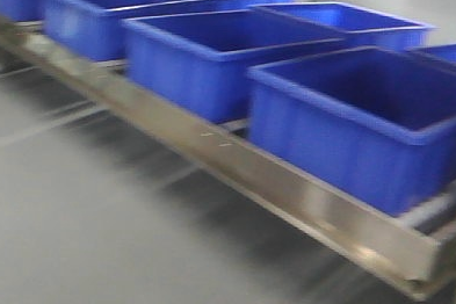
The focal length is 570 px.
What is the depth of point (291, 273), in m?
1.334
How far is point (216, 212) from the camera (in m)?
1.545
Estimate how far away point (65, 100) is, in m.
2.181
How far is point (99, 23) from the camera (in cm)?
161.4
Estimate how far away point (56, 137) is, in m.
1.954
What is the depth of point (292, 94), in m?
1.101
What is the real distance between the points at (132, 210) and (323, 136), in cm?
67.0
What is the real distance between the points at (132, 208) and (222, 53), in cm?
56.0
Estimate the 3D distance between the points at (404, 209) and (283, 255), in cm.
49.0
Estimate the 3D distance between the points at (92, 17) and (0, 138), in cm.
60.0
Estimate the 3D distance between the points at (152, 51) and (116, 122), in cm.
60.4
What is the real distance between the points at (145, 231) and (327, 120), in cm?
64.1
